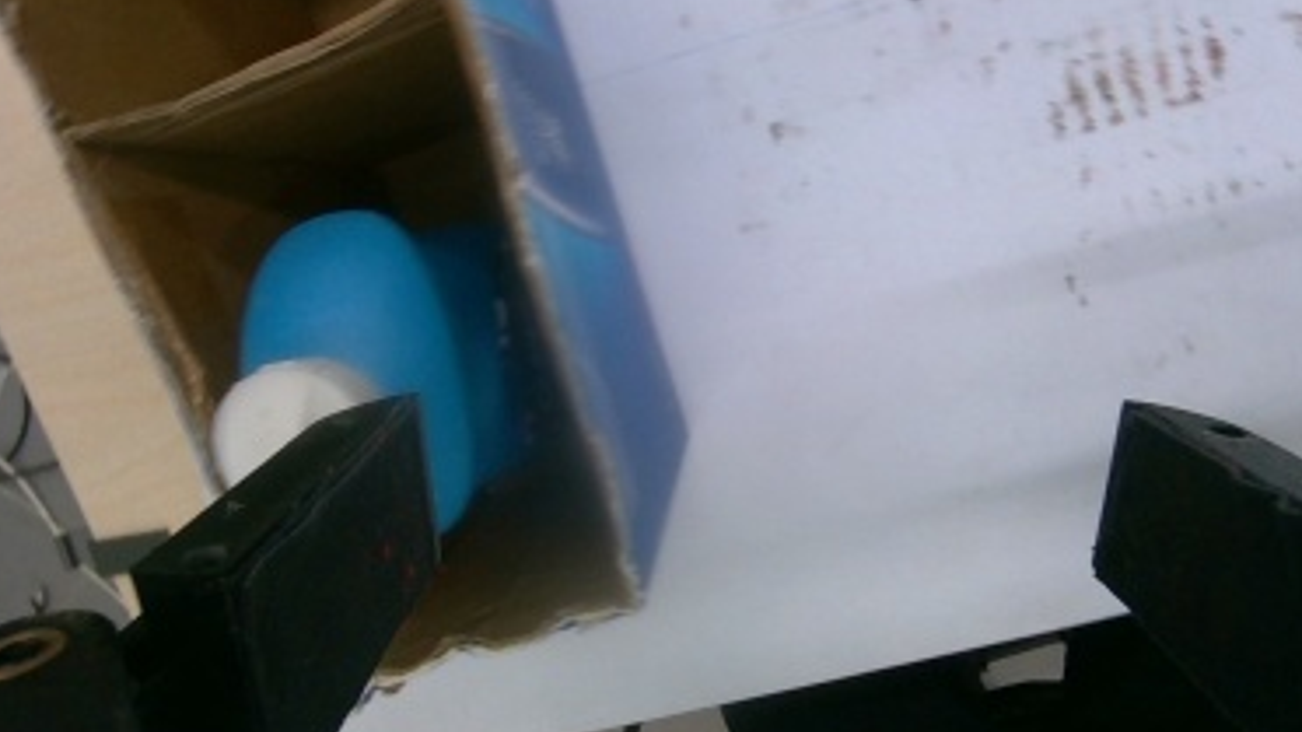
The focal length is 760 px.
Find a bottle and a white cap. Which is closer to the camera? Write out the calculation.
Bottle: at (372, 320), depth ≈ 17.4 cm
White cap: at (292, 394), depth ≈ 14.3 cm
Compare the depths: 14.3 < 17.4
Closer to the camera: white cap
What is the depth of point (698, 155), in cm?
33.7
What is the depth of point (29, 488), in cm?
109.4
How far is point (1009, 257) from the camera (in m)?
0.341
